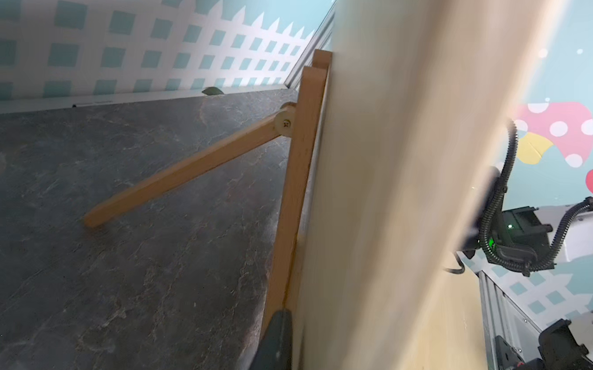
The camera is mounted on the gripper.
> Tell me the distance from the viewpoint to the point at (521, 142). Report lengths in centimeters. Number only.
66.4
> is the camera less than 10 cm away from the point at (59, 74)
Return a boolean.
False
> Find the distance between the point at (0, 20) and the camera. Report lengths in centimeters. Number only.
27.9
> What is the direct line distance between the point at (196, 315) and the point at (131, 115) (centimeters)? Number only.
26.8
